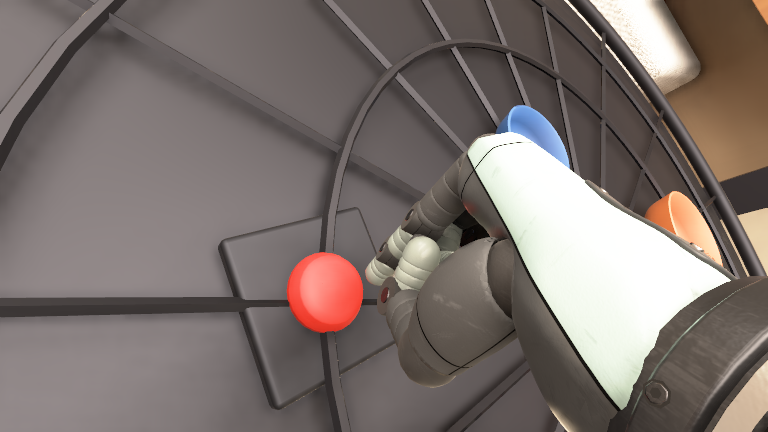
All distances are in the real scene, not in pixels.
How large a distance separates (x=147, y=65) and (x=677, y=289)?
285 millimetres

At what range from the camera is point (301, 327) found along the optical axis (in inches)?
8.43

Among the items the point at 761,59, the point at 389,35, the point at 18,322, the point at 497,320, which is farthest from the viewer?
the point at 761,59

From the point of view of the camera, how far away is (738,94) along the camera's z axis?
4.011ft

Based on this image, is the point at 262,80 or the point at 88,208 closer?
the point at 88,208

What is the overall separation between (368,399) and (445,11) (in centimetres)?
44.7

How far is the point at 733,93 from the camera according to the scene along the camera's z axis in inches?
48.46

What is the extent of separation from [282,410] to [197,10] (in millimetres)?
278

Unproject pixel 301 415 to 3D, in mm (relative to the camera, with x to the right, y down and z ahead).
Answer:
(-48, 116, 211)

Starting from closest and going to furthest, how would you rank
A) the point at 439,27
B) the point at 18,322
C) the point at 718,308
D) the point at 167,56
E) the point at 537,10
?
the point at 718,308 → the point at 18,322 → the point at 167,56 → the point at 439,27 → the point at 537,10

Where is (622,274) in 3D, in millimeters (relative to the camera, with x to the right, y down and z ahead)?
(45, 11, 69)

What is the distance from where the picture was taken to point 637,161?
0.607 metres

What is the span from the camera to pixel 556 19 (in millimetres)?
633

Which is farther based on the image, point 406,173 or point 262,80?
point 406,173

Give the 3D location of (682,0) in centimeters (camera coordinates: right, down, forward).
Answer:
(104.9, -75.7, 127.8)

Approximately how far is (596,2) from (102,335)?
141.1 centimetres

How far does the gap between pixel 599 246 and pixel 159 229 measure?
214mm

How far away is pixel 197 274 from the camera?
0.207 m

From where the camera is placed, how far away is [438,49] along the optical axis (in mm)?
392

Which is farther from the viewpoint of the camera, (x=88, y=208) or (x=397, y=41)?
(x=397, y=41)

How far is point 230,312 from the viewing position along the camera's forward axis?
0.209 metres

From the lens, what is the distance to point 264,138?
0.259m

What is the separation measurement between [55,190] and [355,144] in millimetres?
192
